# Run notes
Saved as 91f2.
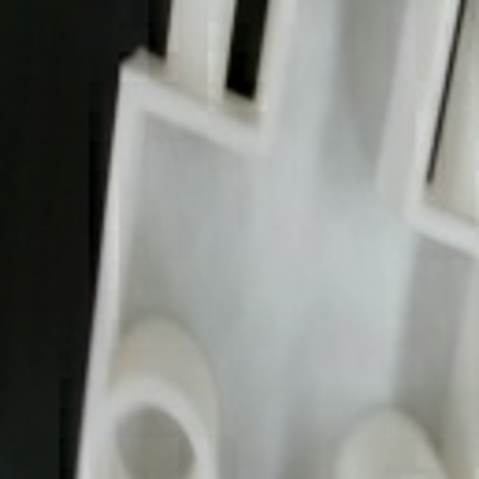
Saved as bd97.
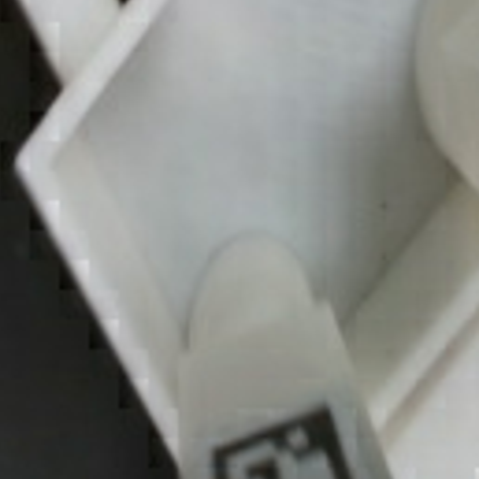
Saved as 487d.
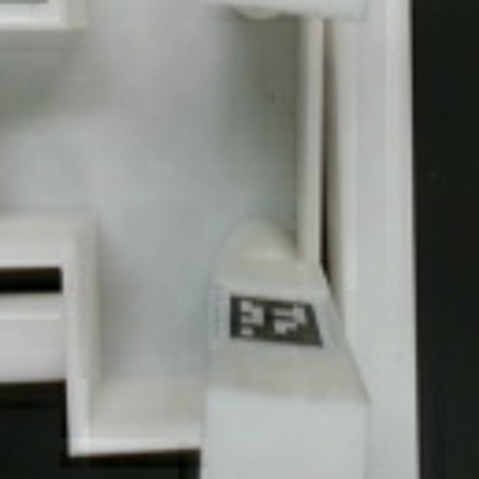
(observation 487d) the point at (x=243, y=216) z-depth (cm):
19.0
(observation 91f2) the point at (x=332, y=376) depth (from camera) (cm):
16.9
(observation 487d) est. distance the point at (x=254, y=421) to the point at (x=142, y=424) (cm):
7.5
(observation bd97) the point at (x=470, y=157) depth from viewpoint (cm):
12.0
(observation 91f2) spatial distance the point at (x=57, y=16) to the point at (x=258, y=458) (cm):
8.8
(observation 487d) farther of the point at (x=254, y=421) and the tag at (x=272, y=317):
tag at (x=272, y=317)
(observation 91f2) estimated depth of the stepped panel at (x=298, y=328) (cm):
16.6
